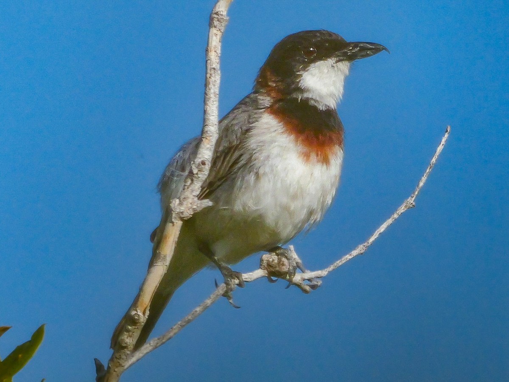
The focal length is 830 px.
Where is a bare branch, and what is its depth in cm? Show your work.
Location: (281, 266)
Edges: (125, 365), (448, 134)
Size in pixels = √((448 - 125)² + (365 - 134)²) = 397 px
Real size ≈ 14.3 cm
Distance from the camera = focal length · real size / size in pixels = 830 · 14.3 / 397 = 29.9 cm
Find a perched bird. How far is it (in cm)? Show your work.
Location: (264, 160)
Edges: (140, 345), (343, 40)
Size in pixels = √((343 - 140)² + (345 - 40)²) = 366 px
Real size ≈ 14.8 cm
Distance from the camera = focal length · real size / size in pixels = 830 · 14.8 / 366 = 33.6 cm
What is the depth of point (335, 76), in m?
0.345
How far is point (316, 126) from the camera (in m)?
0.331
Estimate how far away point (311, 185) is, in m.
0.325
